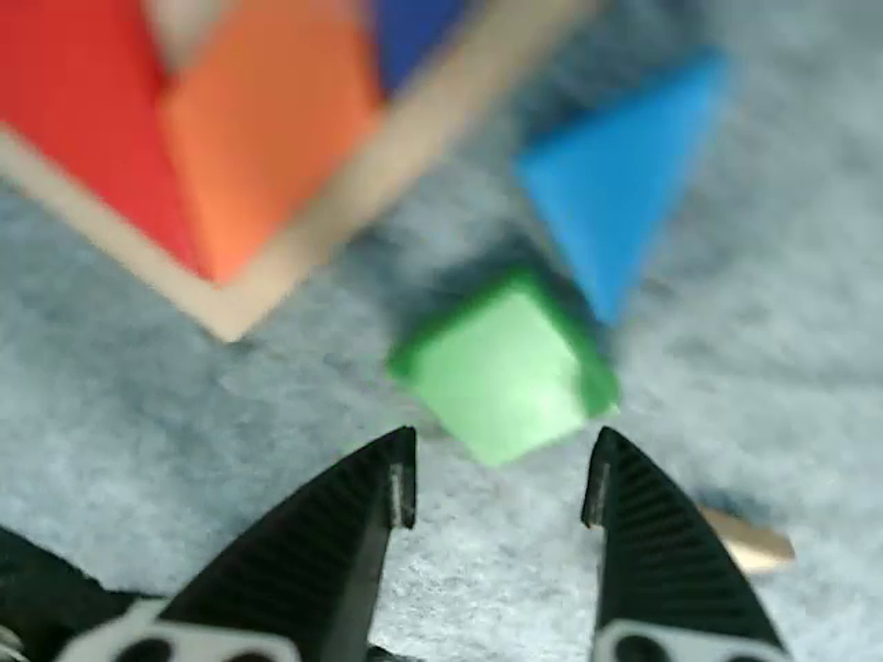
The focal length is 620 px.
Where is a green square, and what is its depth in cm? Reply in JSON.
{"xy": [507, 371], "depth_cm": 12.3}
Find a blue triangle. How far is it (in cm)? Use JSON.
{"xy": [604, 179], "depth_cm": 9.9}
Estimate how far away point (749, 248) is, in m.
0.11
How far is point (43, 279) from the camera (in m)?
0.14
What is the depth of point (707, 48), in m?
0.09
